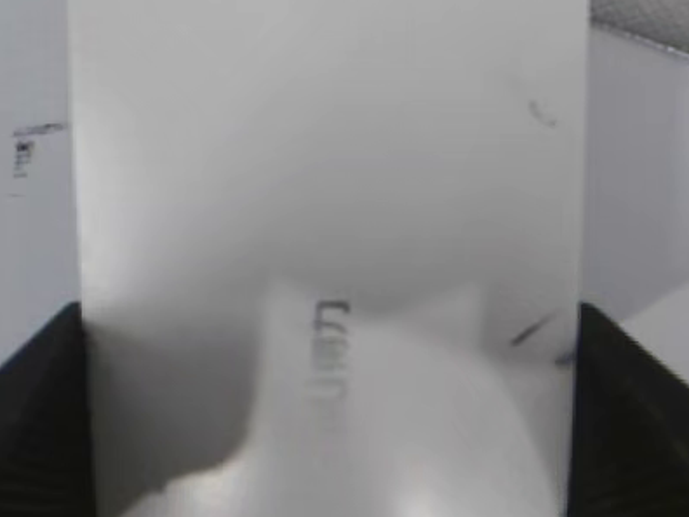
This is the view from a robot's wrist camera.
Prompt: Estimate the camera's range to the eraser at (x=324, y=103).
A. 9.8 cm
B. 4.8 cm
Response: A.

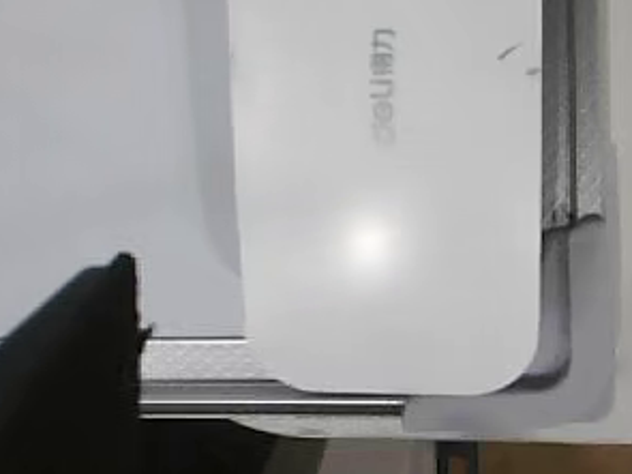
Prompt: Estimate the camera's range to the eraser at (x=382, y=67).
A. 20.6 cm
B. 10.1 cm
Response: A.

